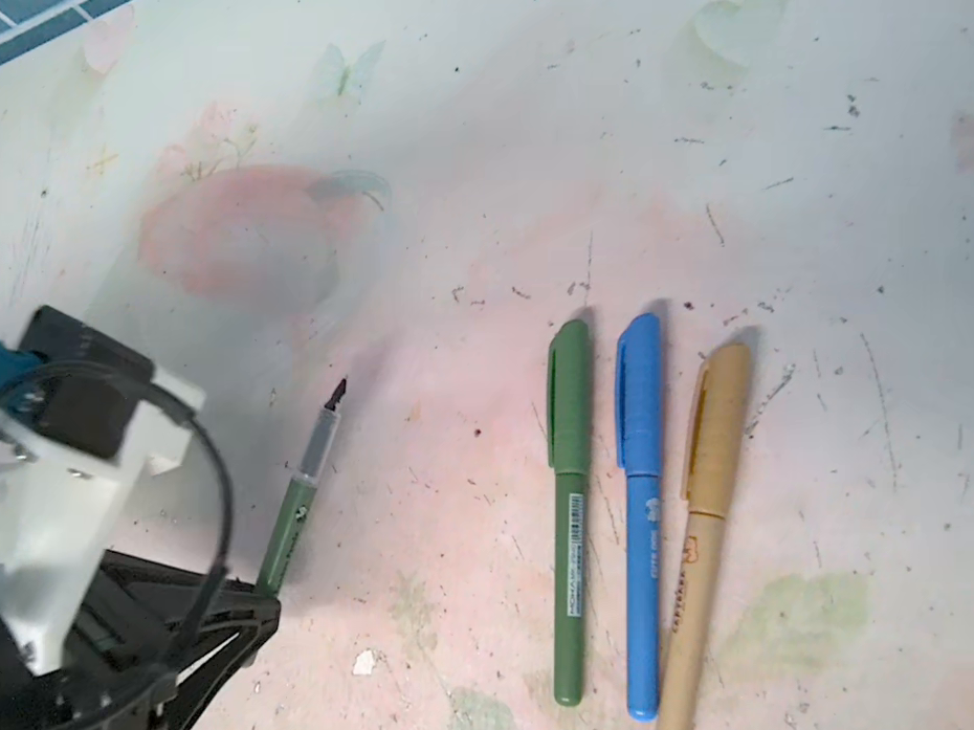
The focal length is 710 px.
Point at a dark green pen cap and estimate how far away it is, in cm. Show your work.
Pixel: (569, 368)
Edge pixels: (569, 322), (569, 473)
Apparent size = 473 − 322 = 151 px
Actual size ≈ 5.8 cm
Depth = focal length × actual size ÷ apparent size = 710 × 5.8 ÷ 151 = 27.3 cm
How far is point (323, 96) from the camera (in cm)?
39.2
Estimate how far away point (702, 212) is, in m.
0.278
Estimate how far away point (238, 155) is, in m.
0.416
